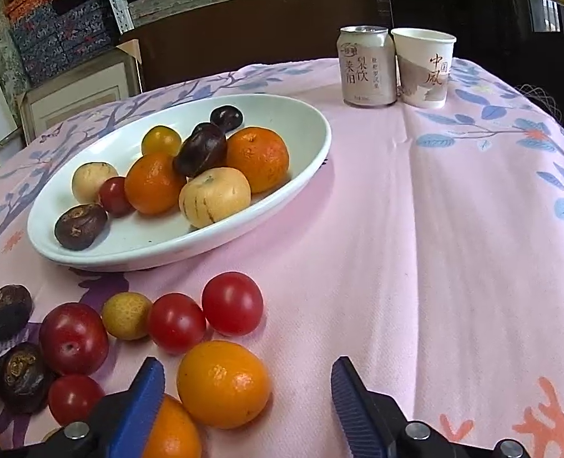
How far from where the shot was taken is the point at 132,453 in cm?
6.8

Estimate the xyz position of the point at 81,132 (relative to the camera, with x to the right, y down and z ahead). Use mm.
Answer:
(-321, -171, 479)

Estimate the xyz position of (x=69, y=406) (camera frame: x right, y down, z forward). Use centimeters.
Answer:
(-9.2, 7.5, 11.3)

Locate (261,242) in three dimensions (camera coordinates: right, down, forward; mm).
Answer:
(-12, 8, 210)

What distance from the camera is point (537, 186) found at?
0.20 metres

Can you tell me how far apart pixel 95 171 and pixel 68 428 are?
0.23m

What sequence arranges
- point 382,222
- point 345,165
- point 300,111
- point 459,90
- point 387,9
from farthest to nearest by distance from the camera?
point 387,9 > point 459,90 > point 300,111 > point 345,165 > point 382,222

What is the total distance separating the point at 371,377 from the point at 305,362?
1.20 inches

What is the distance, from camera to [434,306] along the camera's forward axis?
6.02 inches

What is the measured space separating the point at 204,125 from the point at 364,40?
21.8 cm

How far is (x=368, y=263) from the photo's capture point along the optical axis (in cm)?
18.3

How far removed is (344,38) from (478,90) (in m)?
0.19

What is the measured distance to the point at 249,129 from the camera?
0.746 feet

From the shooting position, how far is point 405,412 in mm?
116

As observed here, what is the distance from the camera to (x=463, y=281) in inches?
6.28

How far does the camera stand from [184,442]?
0.10 meters

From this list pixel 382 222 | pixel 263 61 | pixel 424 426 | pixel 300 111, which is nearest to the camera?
pixel 424 426

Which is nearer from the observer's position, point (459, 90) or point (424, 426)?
point (424, 426)

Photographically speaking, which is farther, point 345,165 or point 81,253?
point 345,165

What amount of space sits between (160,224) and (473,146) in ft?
0.86

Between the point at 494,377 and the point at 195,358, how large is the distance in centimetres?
12.8

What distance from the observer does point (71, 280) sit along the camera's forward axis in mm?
210

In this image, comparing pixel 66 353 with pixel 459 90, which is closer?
pixel 66 353
